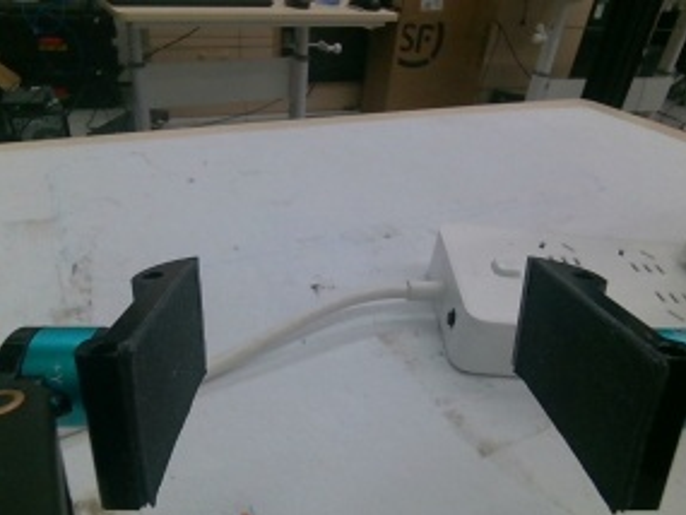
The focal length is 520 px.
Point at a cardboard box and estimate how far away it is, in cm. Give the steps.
Position in the image: (427, 51)
Edges: (369, 56), (482, 56)
Span in the image = 482 - 369 = 113 px
Real span: about 56.8 cm
Depth = focal length * real span / span in the image = 520 * 56.8 / 113 = 261.4 cm
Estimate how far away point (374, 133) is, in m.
0.495
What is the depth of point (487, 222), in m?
0.357
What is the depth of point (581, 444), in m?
0.089
